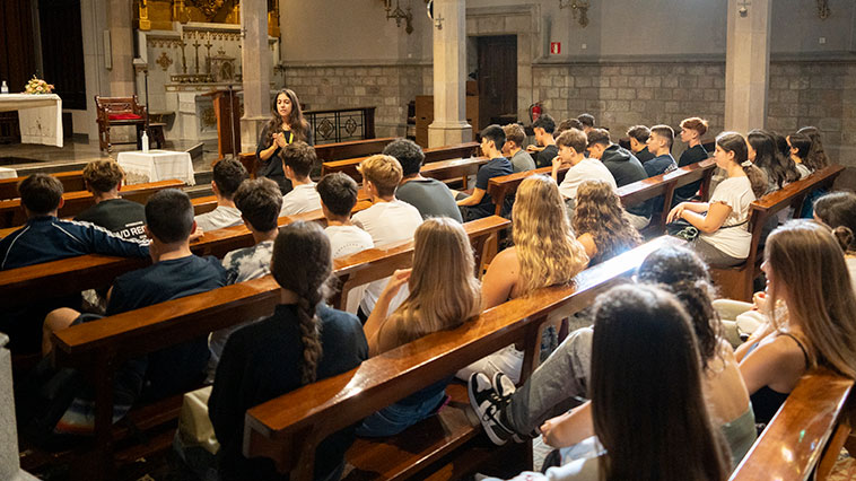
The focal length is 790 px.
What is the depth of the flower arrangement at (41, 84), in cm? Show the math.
Edges: (24, 87), (54, 88)
Actual size ~ 36.0 cm
Size in the image = sqrt((54 - 24)**2 + (88 - 87)**2) = 30 px
Depth = focal length * actual size / size in the image = 790 * 36.0 / 30 = 948.0 cm
